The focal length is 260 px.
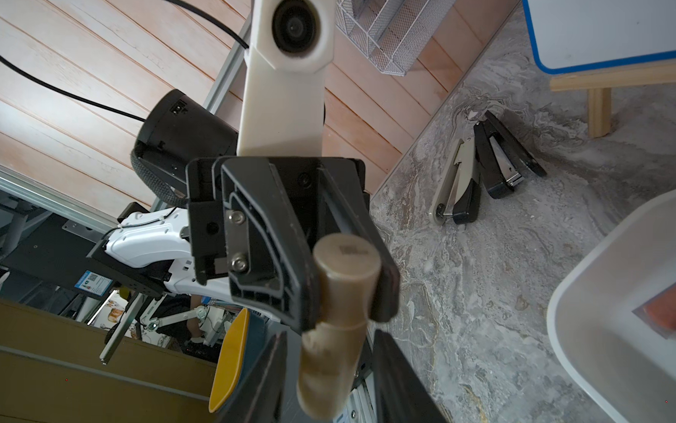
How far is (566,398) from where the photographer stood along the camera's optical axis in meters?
0.23

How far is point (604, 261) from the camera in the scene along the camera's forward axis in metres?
0.21

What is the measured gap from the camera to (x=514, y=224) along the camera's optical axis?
33.9 cm

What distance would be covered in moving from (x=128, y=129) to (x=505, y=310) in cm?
76.2

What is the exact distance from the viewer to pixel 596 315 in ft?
0.76

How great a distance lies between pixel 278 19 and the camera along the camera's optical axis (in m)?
0.11

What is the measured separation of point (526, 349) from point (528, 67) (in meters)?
0.41

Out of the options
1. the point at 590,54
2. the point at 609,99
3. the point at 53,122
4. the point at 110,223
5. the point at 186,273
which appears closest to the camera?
the point at 590,54

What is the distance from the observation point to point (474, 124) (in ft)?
1.47

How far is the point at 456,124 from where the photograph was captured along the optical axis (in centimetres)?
52.4

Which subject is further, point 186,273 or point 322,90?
point 186,273

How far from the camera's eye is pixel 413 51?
50.2 centimetres

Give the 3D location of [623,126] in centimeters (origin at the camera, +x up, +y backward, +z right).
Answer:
(8.7, -28.6, 31.5)

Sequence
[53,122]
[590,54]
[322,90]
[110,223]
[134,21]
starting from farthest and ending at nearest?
[110,223] > [53,122] > [134,21] > [590,54] > [322,90]

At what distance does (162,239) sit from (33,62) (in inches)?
20.46

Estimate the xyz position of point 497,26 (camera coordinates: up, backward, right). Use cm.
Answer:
(40.7, -59.8, 37.5)

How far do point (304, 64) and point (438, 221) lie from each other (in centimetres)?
37.3

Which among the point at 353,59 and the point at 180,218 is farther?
the point at 353,59

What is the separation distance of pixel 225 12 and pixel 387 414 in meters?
0.67

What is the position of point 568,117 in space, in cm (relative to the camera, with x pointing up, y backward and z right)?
(11.6, -33.9, 30.3)

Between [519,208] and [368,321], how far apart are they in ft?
1.14

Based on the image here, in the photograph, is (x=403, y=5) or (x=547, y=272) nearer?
(x=547, y=272)

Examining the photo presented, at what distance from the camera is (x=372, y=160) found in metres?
0.70
